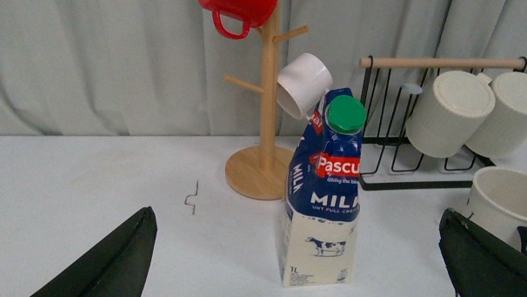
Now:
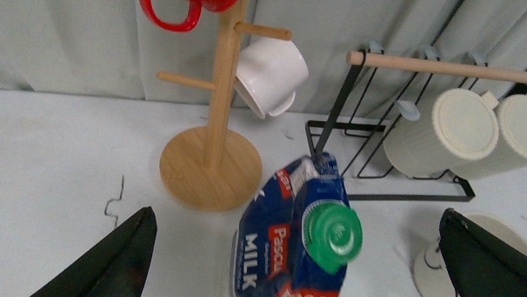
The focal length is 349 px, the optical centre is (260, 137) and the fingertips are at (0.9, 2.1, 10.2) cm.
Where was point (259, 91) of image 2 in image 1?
[298, 94]
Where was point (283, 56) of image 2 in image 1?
[312, 67]
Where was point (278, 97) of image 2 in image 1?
[312, 98]
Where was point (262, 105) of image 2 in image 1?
[301, 105]
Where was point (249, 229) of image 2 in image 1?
[295, 163]
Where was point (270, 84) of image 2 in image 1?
[305, 89]
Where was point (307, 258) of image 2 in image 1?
[331, 135]
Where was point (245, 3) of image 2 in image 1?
[278, 23]
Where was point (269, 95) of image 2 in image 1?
[305, 98]
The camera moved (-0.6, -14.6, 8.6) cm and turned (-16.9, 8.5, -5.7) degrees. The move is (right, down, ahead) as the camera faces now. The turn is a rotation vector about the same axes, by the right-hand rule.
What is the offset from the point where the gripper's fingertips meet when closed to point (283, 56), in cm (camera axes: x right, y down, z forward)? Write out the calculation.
Same point in image 1: (312, 67)
Lens distortion: small
Without the rotation = (312, 67) rotated by (16.9, -8.5, 5.7) degrees = (275, -45)
Parallax in y = -45 - 56 = -101 px
Pixels from centre = -45 - 137 = -182 px
Depth = (focal length · move down - pixels from centre · move ahead) / parallax = (349 · (-14.6) - (-182) · 8.6) / (-101) = (-5095.4 - (-1565.2)) / (-101) = -3530.2 / (-101) = 35.0 cm
Right of the camera = (x - centre x) · depth / focal length = (283 - 260) · 35.0 / 349 = 2.3 cm
Down from the camera = (y - centre y) · depth / focal length = (56 - 137) · 35.0 / 349 = -8.1 cm
From the fingertips = (right, down, depth) - fingertips = (2.3, -8.1, 35.0) - (0.9, 2.1, 10.2) = (1.4, -10.2, 24.8) cm
Between the fingers? no
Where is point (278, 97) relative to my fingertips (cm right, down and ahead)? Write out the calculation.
Same point in image 1: (312, 98)
Lens distortion: small
Without the rotation = (312, 98) rotated by (16.9, -8.5, 5.7) degrees = (271, -9)
Parallax in y = -9 - 97 = -106 px
Pixels from centre = -9 - 137 = -146 px
Depth = (focal length · move down - pixels from centre · move ahead) / parallax = (349 · (-14.6) - (-146) · 8.6) / (-106) = (-5095.4 - (-1255.6)) / (-106) = -3839.8 / (-106) = 36.2 cm
Right of the camera = (x - centre x) · depth / focal length = (278 - 260) · 36.2 / 349 = 1.9 cm
Down from the camera = (y - centre y) · depth / focal length = (97 - 137) · 36.2 / 349 = -4.1 cm
From the fingertips = (right, down, depth) - fingertips = (1.9, -4.1, 36.2) - (0.9, 2.1, 10.2) = (1.0, -6.2, 26.0) cm
Between the fingers? no
